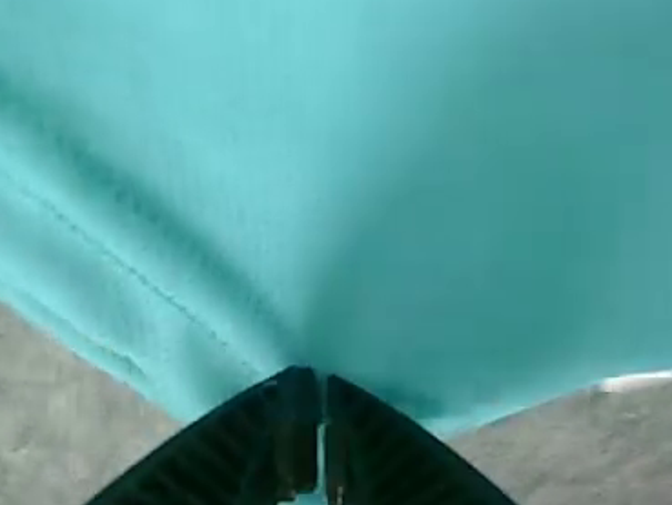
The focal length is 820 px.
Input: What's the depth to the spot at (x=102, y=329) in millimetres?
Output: The depth is 153 mm.
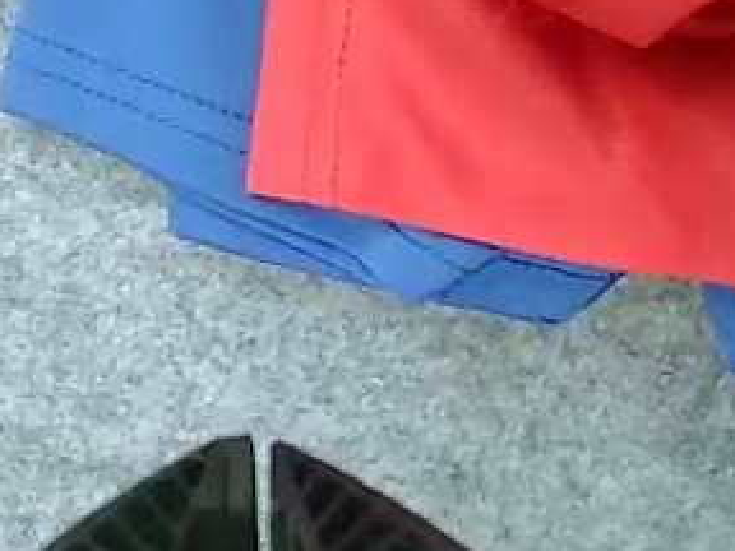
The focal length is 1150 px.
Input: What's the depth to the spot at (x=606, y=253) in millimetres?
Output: The depth is 190 mm.
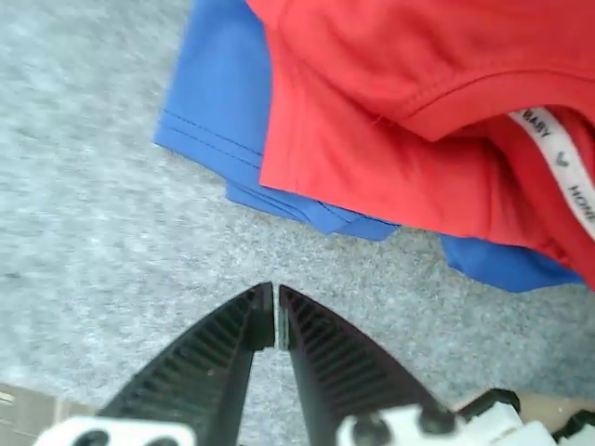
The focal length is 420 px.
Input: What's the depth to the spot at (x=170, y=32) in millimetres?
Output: The depth is 185 mm.
